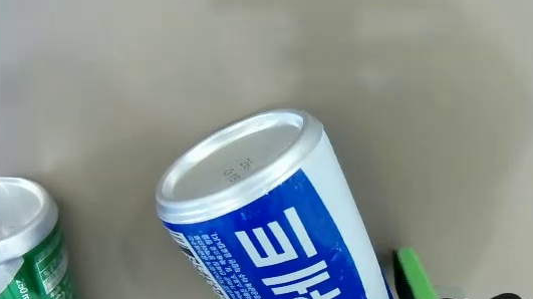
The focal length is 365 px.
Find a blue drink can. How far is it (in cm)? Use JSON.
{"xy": [296, 266], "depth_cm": 8.6}
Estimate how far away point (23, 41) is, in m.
0.098
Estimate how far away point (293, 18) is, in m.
0.109
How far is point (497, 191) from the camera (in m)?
0.147
